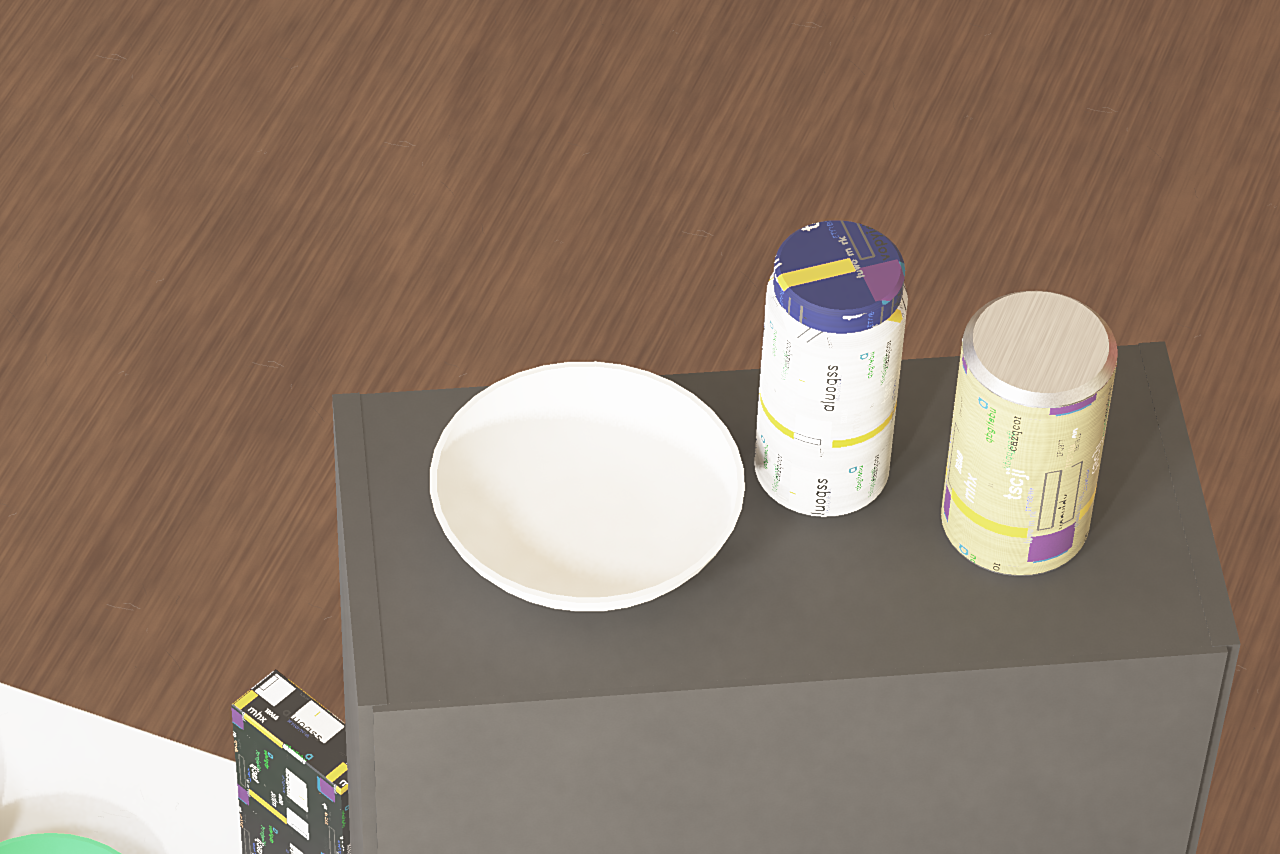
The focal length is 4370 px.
How far off is the spot at (849, 411) from the jar at pixel (830, 368)? 0.03 meters.
How far does the camera sit from the can at pixel (1027, 432)? 1.85 meters.
Has the bowl at pixel (586, 485) got more than 1 meter of space between it and the camera? Yes.
How far from the camera would you say the spot at (849, 411) is? 1.89 meters.
Quick check: how far is the can at pixel (1027, 432) from the spot at (243, 828)? 0.79 meters.
Is the spot at (281, 848) nearer to the point the photo was taken from than the spot at (508, 563)? No.
The spot at (243, 828) nearer to the lens than the jar at pixel (830, 368)? No.
Any idea how far the spot at (508, 563) is from the bowl at pixel (586, 485)? 0.06 meters.
